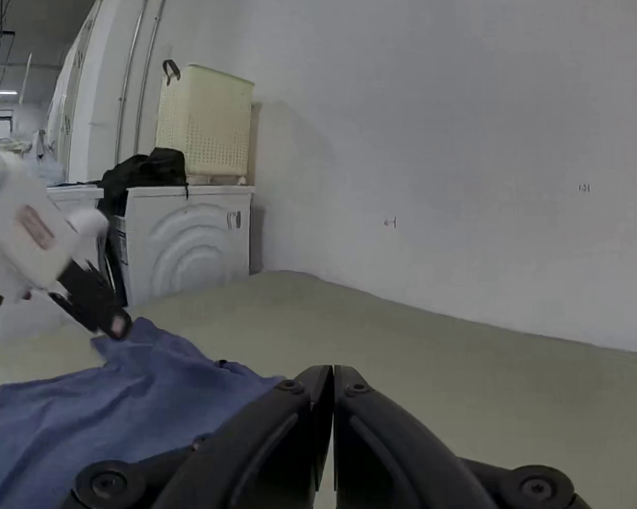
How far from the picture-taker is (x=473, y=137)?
804mm

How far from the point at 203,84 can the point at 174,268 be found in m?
0.72

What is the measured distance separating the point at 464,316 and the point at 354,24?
119.0 centimetres

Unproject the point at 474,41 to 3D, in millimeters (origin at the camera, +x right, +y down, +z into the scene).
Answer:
(516, -705, 723)

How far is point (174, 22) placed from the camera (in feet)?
4.53

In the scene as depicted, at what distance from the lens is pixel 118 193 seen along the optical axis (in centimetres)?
77.8

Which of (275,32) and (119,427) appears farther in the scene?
(275,32)

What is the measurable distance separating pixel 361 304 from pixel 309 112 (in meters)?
0.80

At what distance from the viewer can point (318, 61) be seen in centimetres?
107.5

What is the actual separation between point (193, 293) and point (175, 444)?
60.9 centimetres

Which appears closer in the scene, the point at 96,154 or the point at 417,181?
the point at 417,181

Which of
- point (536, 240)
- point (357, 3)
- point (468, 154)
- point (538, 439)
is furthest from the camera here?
point (357, 3)

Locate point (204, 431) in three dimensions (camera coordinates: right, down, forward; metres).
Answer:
(-0.170, 0.261, 0.369)

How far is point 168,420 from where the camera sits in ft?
1.23

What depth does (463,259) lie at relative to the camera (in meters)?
0.88

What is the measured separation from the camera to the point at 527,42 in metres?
0.62

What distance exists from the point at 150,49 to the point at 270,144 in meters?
1.11

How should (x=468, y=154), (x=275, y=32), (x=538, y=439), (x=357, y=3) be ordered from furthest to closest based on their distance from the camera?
1. (x=275, y=32)
2. (x=357, y=3)
3. (x=468, y=154)
4. (x=538, y=439)

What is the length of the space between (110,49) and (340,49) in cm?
135.6

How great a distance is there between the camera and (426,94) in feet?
2.82

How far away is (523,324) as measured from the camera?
783 millimetres

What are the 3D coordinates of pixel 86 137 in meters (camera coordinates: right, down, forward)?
(-1.301, -0.624, 1.237)

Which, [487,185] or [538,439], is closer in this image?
[538,439]
